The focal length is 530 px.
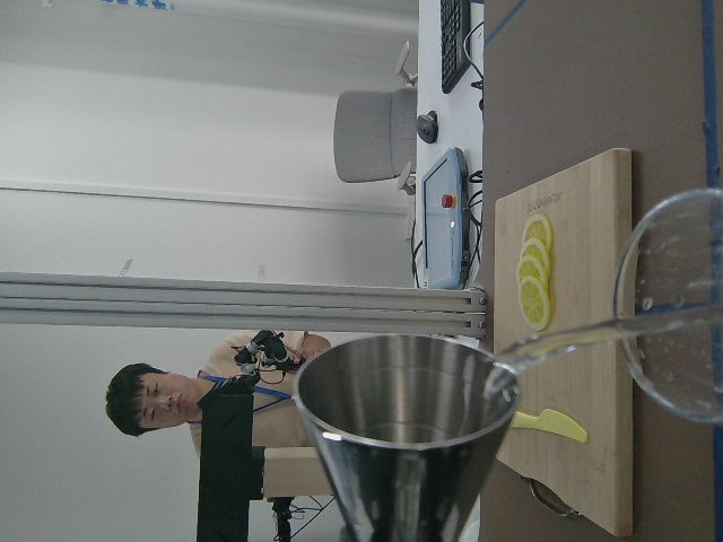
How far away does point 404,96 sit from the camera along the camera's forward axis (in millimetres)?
2344

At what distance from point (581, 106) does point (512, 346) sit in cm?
28.0

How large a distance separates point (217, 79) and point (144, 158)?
0.56 metres

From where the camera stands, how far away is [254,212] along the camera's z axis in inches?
104.63

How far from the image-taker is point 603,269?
464 millimetres

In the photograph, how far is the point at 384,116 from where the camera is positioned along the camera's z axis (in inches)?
93.34

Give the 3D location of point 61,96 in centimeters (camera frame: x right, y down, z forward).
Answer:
(-146.8, -86.8, 255.8)

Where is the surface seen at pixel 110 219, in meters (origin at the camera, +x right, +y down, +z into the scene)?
(-1.211, -0.262, 2.525)

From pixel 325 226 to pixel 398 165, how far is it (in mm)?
584

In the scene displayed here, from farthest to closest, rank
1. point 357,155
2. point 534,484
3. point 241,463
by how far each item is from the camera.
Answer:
point 357,155 → point 241,463 → point 534,484

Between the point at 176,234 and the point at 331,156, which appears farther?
the point at 331,156

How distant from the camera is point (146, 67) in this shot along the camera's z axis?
2650 mm

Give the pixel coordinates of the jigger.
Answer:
(407, 429)

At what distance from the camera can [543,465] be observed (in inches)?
21.48

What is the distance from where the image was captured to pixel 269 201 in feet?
8.75

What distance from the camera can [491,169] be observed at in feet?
2.42

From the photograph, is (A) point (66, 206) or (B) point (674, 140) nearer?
(B) point (674, 140)

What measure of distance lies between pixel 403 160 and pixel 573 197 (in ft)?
6.02

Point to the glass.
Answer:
(678,306)
